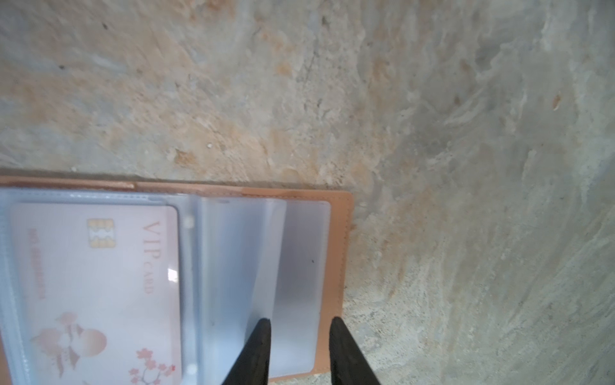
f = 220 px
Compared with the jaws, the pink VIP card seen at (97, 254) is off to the left.
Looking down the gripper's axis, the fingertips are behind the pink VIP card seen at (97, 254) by 1.0 cm.
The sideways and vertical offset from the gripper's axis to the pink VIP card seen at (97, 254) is 8.6 cm left and 2.9 cm up.
